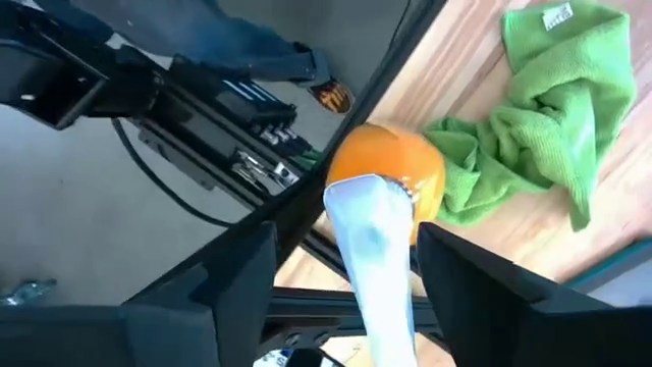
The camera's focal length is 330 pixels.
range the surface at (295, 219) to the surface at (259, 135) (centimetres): 17.9
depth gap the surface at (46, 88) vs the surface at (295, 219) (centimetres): 4.5
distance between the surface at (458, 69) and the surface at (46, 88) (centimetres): 37.0
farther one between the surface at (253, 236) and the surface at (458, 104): surface at (458, 104)
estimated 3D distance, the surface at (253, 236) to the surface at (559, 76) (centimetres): 30.7
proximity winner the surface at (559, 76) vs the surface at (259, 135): surface at (559, 76)
